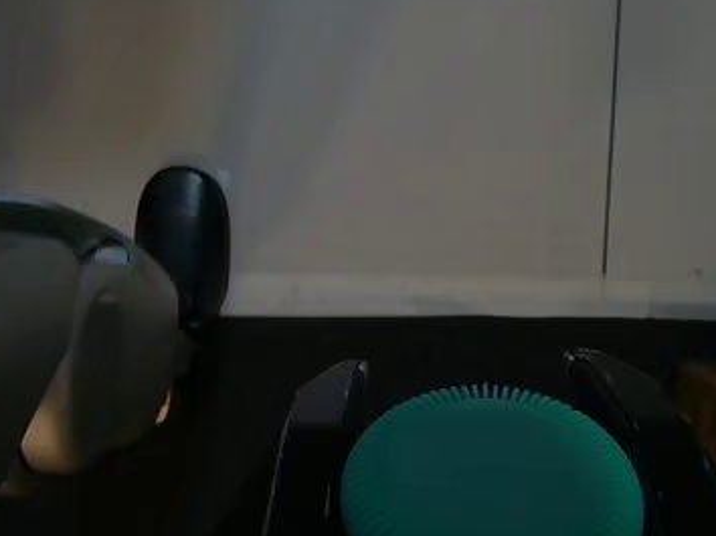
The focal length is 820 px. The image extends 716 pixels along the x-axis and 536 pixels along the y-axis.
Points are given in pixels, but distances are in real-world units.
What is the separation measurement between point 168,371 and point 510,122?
42.5 cm

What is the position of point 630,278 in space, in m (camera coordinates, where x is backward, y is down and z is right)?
(-0.650, 0.008, 0.219)

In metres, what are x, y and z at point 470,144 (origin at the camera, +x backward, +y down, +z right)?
(-0.634, -0.096, 0.088)

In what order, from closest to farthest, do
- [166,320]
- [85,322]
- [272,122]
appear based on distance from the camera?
1. [85,322]
2. [166,320]
3. [272,122]

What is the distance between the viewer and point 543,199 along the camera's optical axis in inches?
25.24

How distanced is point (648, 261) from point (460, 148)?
17.8 centimetres

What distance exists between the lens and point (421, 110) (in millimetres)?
628

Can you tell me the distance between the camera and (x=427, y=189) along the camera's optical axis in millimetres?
637

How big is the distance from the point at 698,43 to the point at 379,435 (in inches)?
25.10

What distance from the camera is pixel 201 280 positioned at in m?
0.620

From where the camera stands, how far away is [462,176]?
0.637 meters

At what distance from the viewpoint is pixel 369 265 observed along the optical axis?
0.643 m

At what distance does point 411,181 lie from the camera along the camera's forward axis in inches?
25.02

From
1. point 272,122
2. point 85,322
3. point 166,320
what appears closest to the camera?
point 85,322

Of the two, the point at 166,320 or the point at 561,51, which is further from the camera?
the point at 561,51

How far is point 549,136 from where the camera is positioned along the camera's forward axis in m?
0.635

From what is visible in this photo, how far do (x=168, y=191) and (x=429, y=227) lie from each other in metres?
0.200

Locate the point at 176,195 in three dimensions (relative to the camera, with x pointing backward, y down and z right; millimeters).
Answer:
(-616, -55, -134)

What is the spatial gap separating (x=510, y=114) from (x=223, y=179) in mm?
227

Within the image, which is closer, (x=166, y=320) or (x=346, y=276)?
(x=166, y=320)

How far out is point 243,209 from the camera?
63.1 cm

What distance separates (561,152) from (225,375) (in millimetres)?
313
